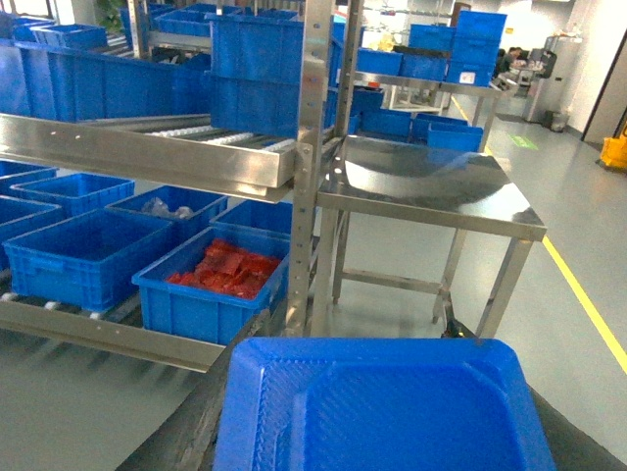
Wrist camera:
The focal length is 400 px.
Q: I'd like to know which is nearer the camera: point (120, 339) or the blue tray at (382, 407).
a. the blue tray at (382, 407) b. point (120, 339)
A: a
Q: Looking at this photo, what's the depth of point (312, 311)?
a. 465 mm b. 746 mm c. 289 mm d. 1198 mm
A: d
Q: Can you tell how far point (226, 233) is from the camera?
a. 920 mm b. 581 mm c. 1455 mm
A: c
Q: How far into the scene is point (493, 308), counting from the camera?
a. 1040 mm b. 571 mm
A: a
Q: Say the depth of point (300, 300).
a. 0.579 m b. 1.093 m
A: b
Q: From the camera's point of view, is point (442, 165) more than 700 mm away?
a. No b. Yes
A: b
